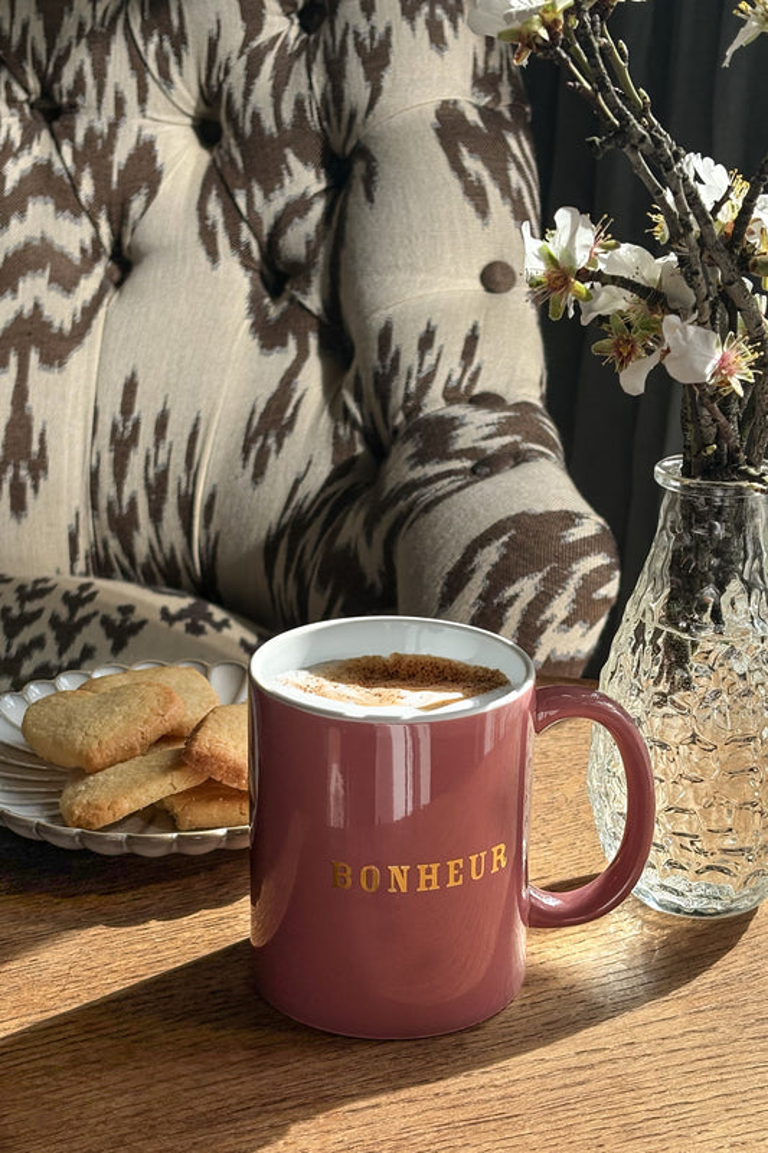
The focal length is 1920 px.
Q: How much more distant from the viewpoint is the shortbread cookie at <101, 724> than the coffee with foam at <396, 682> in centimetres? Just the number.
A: 9.0
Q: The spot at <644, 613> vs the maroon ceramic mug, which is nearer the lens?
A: maroon ceramic mug
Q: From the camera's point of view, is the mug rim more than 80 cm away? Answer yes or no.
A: No
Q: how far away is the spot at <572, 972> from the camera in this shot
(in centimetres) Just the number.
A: 59.1
